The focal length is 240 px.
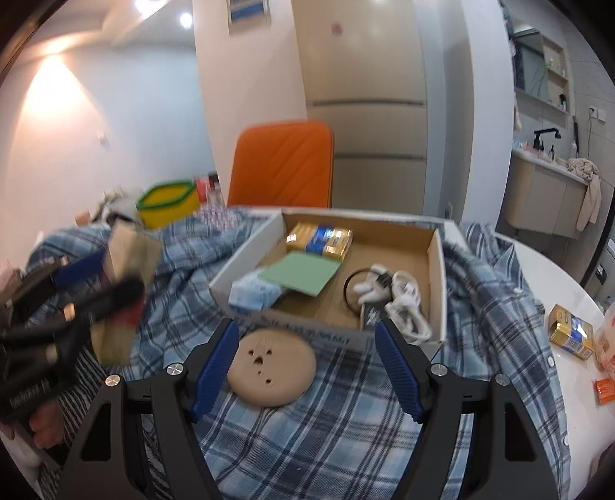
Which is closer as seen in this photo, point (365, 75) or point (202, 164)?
point (365, 75)

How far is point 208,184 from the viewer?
2.533 metres

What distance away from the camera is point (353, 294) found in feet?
0.889

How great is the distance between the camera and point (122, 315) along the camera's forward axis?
10.3 cm

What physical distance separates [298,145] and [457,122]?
1.080 meters

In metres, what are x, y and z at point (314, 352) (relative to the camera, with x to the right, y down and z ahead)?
(0.007, 0.089, 0.214)

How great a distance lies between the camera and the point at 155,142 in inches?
85.43

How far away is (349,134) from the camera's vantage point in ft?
2.947

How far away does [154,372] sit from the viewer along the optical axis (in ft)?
0.638

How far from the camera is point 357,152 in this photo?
94.0 centimetres

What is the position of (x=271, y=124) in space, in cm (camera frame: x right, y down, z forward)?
(-9.2, -35.3, 54.0)

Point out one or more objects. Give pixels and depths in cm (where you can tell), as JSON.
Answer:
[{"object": "gold-and-blue pack", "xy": [319, 239], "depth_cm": 33.1}, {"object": "green sheet", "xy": [301, 273], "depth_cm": 27.0}, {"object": "white coiled cable", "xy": [407, 307]}, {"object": "white table", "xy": [566, 279]}]

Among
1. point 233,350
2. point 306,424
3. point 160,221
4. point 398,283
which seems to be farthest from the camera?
point 160,221

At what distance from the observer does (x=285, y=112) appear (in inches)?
52.63

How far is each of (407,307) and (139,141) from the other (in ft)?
9.993

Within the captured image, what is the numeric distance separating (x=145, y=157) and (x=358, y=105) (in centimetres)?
254.9

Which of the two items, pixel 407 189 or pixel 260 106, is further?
pixel 260 106

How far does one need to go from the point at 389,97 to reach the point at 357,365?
3.218 feet
